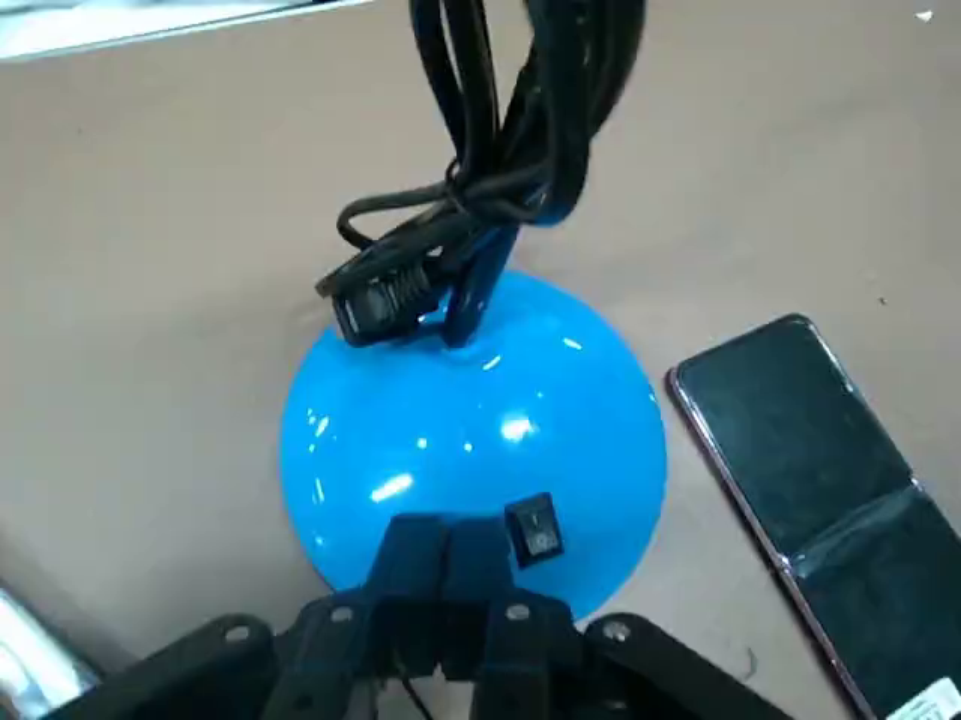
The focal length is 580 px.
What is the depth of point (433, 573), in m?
0.12
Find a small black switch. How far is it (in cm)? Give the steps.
Position in the image: (533, 528)
Edges: (526, 499), (543, 559)
Span in pixels = sqrt((543 - 526)**2 + (559 - 499)**2) = 62 px
Real span ~ 1.9 cm
Distance from the camera = focal length * real span / span in pixels = 580 * 1.9 / 62 = 17.8 cm
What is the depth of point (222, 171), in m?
0.24
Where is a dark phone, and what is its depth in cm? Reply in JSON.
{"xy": [819, 480], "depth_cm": 22.4}
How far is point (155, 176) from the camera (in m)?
0.23
